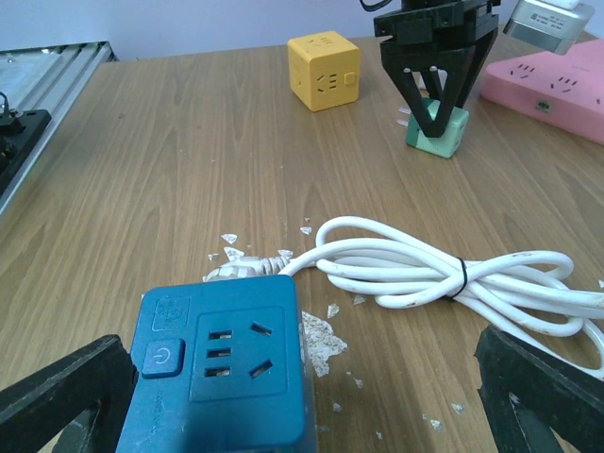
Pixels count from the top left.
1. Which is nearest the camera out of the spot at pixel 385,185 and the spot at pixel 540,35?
I'd say the spot at pixel 540,35.
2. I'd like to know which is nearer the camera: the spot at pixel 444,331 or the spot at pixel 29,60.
The closer one is the spot at pixel 444,331.
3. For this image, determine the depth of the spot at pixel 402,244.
Estimated at 224mm.
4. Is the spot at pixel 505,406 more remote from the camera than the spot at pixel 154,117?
No.
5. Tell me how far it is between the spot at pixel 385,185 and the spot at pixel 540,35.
Approximately 145mm.
